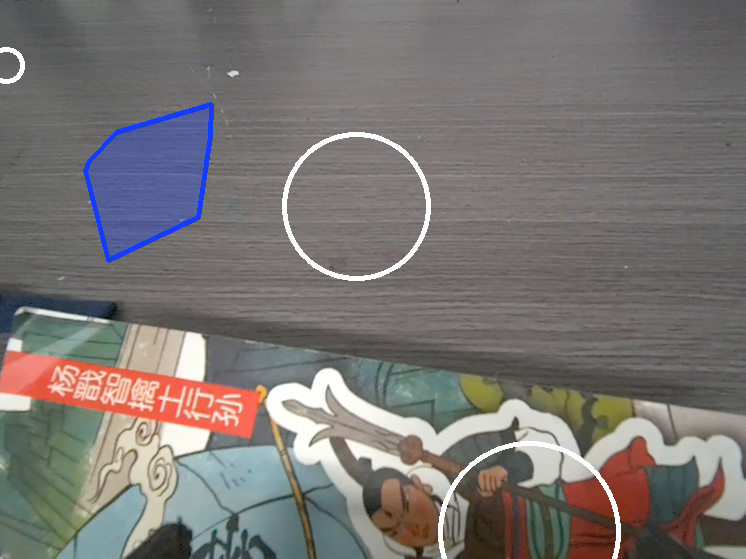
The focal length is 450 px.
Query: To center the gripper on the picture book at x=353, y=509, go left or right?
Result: Left
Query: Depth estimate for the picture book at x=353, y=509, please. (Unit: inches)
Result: 5.0 in
